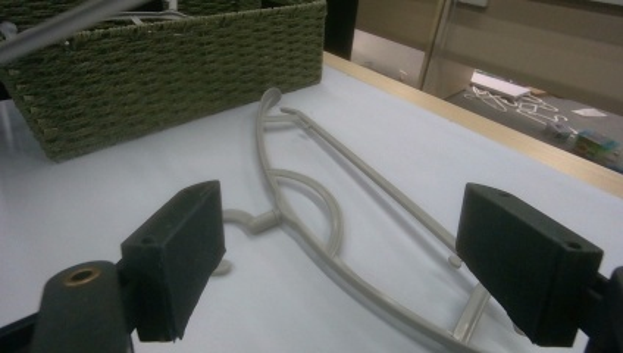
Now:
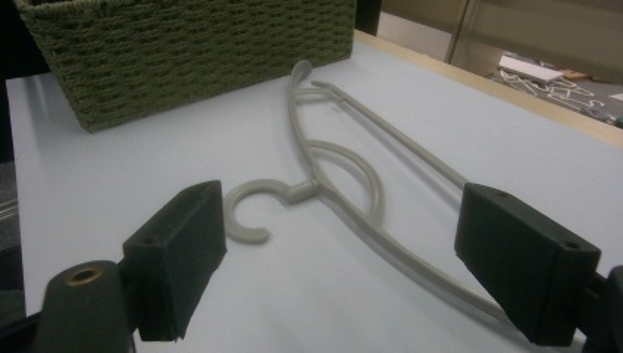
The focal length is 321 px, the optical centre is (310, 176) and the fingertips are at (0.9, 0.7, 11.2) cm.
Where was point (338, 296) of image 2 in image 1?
[295, 326]
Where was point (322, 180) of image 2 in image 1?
[284, 210]
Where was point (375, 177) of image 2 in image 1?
[335, 206]
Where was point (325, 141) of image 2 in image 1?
[289, 171]
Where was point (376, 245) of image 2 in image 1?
[335, 275]
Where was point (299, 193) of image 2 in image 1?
[261, 223]
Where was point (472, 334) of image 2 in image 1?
out of view
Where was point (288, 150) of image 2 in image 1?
[254, 179]
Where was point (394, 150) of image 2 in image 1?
[356, 178]
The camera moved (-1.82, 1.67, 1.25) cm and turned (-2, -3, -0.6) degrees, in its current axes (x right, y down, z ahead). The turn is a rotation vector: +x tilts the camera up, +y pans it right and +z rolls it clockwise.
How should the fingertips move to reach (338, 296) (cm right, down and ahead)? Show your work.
Match in image 1: (295, 326)
Lens distortion: small
Corrected for the turn = (295, 326) rotated by (2, 3, 0.6) degrees = (310, 312)
Shift in x = 310 − 338 = -28 px
Pixels from centre = 310 − 310 = 0 px
Depth = (focal length × move right − pixels from centre × move ahead) ÷ shift = (321 × (-1.82) − 0 × 1.25) ÷ (-28) = (-584.22 − 0) ÷ (-28) = -584.22 ÷ (-28) = 20.9 cm
Right of the camera = (x − centre x) × depth ÷ focal length = (338 − 310) × 20.9 ÷ 321 = 1.8 cm
Down from the camera = (y − centre y) × depth ÷ focal length = (296 − 176) × 20.9 ÷ 321 = 7.8 cm
From the fingertips = (right, down, depth) − fingertips = (1.8, 7.8, 20.9) − (0.9, 0.7, 11.2) = (0.9, 7.1, 9.7) cm
Would closing now pinch that exact spot? no
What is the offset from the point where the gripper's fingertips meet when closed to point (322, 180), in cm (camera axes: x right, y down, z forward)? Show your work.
Match in image 1: (284, 210)
Lens distortion: small
Corrected for the turn = (284, 210) rotated by (2, 3, 0.6) degrees = (301, 198)
Shift in x = 301 − 322 = -21 px
Pixels from centre = 301 − 310 = -9 px
Depth = (focal length × move right − pixels from centre × move ahead) ÷ shift = (321 × (-1.82) − (-9) × 1.25) ÷ (-21) = (-584.22 − (-11.25)) ÷ (-21) = -572.97 ÷ (-21) = 27.3 cm
Right of the camera = (x − centre x) × depth ÷ focal length = (322 − 310) × 27.3 ÷ 321 = 1.0 cm
Down from the camera = (y − centre y) × depth ÷ focal length = (180 − 176) × 27.3 ÷ 321 = 0.3 cm
From the fingertips = (right, down, depth) − fingertips = (1.0, 0.3, 27.3) − (0.9, 0.7, 11.2) = (0.1, -0.4, 16.1) cm
Would closing now pinch that exact spot? no
